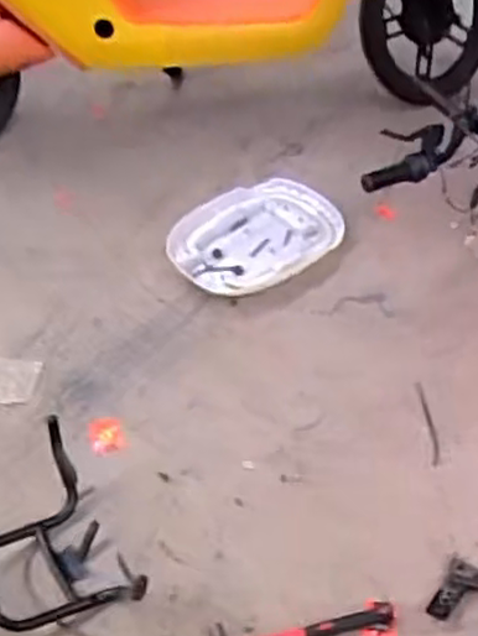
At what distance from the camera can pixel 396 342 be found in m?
1.595

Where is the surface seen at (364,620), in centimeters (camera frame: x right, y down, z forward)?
(18.6, 45.3, 120.1)

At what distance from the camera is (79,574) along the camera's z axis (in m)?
1.312

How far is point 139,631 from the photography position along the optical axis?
48.12 inches

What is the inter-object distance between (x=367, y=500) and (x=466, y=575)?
217 mm

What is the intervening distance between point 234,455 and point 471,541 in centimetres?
42.8

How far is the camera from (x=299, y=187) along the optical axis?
1885 mm

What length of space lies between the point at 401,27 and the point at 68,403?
1.239m

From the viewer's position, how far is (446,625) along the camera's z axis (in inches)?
46.25

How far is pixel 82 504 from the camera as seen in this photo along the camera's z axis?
139.6 centimetres

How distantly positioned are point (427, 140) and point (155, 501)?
85.3 centimetres

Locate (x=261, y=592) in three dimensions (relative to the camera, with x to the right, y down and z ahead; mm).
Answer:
(34, 419, 1247)

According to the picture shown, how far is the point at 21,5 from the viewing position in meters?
1.831

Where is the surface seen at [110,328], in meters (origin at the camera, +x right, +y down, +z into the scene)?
(-0.245, 0.025, 1.678)

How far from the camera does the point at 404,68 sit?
217.3cm

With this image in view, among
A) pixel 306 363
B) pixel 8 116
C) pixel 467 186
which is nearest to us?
pixel 306 363

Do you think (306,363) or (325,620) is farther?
(306,363)

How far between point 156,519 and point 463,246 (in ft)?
2.871

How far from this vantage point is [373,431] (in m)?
1.463

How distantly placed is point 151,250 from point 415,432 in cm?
76.3

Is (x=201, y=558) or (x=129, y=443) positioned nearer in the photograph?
(x=201, y=558)

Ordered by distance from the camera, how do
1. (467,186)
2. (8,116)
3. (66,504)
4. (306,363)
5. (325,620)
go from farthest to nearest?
(8,116) → (467,186) → (306,363) → (66,504) → (325,620)
